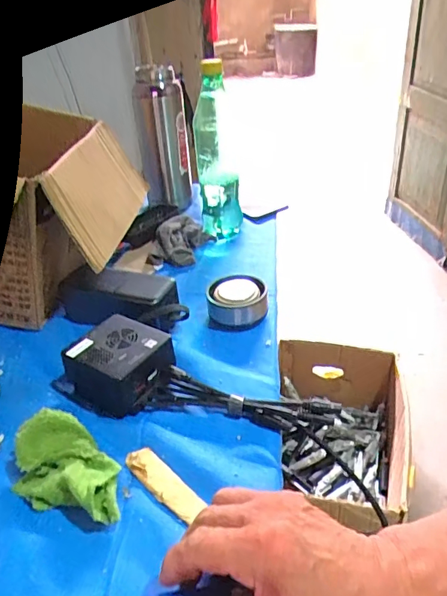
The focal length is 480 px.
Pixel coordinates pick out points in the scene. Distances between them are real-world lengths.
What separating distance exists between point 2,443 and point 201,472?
6.86 inches

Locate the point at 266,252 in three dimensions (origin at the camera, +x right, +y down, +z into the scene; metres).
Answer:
(0.060, -0.062, 0.658)

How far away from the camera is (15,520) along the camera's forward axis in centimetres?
34.6

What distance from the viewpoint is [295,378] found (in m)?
1.211

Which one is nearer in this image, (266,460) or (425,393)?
(266,460)

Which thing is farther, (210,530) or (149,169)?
(149,169)

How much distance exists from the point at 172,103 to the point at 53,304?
0.379 metres

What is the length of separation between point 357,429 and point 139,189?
74.4 centimetres

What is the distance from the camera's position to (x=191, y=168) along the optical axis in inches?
31.02

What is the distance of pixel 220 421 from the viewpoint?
1.353 feet

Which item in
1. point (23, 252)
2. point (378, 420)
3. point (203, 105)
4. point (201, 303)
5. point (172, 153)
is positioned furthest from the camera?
point (378, 420)

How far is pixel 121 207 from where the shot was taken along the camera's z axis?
58.3 centimetres

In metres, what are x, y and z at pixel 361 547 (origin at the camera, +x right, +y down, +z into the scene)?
(0.078, 0.141, 0.269)

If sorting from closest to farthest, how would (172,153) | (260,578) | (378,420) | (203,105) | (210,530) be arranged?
(260,578) < (210,530) < (203,105) < (172,153) < (378,420)

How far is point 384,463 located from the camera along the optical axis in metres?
1.027

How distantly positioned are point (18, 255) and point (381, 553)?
41.5cm

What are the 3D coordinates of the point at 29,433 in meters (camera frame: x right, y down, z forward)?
(-0.149, 0.104, 0.366)

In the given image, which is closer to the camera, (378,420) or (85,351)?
(85,351)

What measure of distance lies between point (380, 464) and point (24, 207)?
896 millimetres

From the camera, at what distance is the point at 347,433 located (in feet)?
3.526

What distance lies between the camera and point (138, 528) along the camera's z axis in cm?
33.4

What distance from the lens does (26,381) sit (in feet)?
1.543

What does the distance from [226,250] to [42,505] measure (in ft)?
1.374
